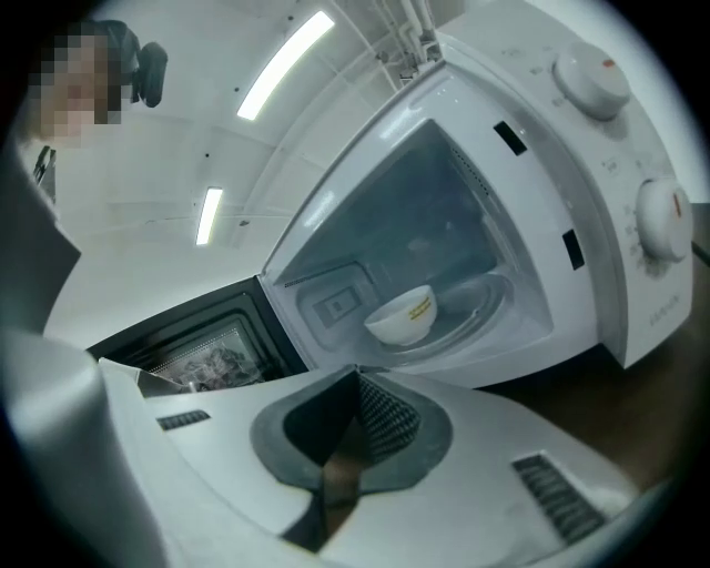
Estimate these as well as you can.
The estimated depth of point <356, 373> from the camera is 10 cm.
Looking through the camera, point <246, 287> is about 23 cm away.
The photo places point <465, 148> at a depth of 8 cm.
Depth-wise, point <318, 316> exceeds point <232, 366> by 13 cm.
From where the picture was taken, point <254, 226> is about 347 cm away.
The camera depth at point <362, 198> is 15 cm.
The vector from point <356, 373> to point <318, 316> has a length of 23 cm.
The estimated distance from point <232, 366> to point <465, 148> is 34 cm.
